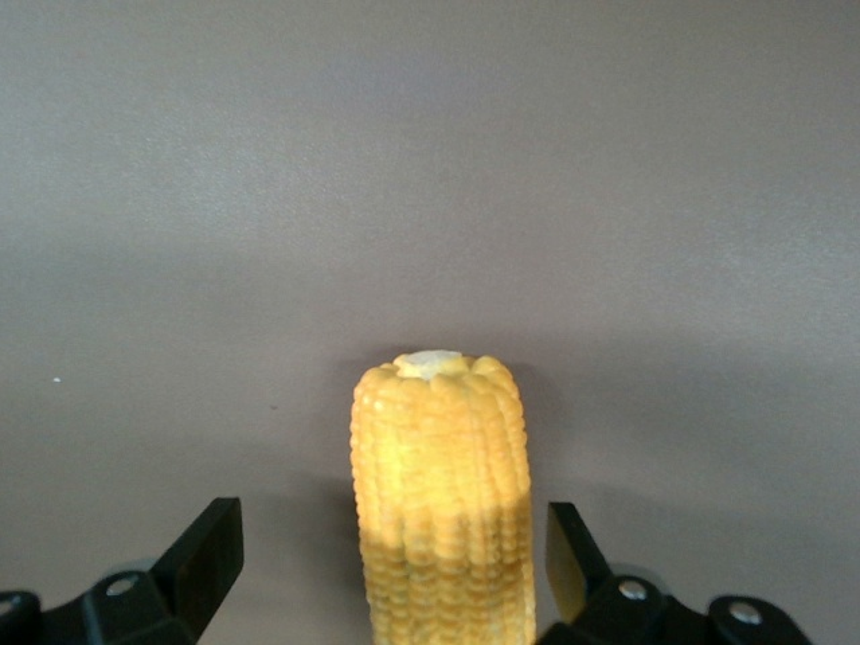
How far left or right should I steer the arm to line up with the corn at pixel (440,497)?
0.5 in right
